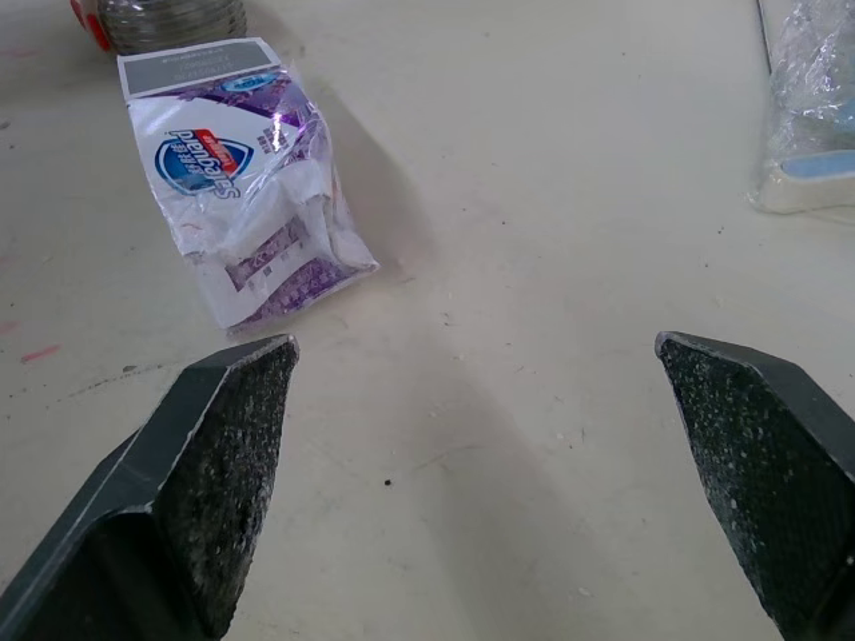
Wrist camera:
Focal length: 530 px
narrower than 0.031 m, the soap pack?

nope

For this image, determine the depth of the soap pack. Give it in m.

0.16 m

